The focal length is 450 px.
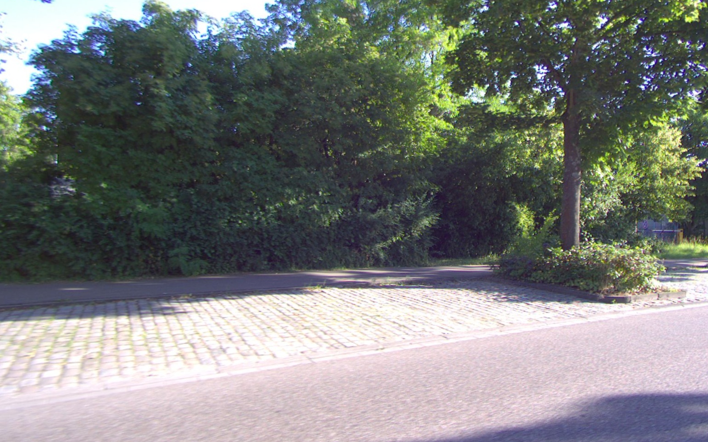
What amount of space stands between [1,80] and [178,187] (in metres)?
41.5

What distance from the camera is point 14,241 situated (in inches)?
394

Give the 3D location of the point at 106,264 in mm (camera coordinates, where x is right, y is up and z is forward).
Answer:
(-5637, -964, 10682)

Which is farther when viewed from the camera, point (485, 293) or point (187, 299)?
point (485, 293)

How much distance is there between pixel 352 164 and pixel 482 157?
555 centimetres

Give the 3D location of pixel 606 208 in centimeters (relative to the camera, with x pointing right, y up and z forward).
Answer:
(1261, 57, 2197)

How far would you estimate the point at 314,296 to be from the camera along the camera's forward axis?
898cm

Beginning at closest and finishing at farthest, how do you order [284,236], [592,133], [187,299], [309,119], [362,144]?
1. [187,299]
2. [592,133]
3. [284,236]
4. [362,144]
5. [309,119]

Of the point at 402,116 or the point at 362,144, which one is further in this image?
the point at 402,116

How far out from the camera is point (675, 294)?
9.77m

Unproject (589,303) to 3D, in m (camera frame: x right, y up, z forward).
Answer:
(4.69, -1.58, 8.82)

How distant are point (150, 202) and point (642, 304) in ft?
36.4

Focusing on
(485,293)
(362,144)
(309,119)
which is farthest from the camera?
(309,119)

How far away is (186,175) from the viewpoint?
38.3ft

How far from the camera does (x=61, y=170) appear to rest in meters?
10.5

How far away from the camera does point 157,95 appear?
1024 centimetres

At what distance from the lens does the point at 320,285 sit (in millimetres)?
10086

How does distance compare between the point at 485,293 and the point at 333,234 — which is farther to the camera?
the point at 333,234

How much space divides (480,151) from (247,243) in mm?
10103

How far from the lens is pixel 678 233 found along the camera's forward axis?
105 ft

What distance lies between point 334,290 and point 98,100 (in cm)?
654

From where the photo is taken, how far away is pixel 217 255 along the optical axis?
38.5 feet

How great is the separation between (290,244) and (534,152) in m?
12.8
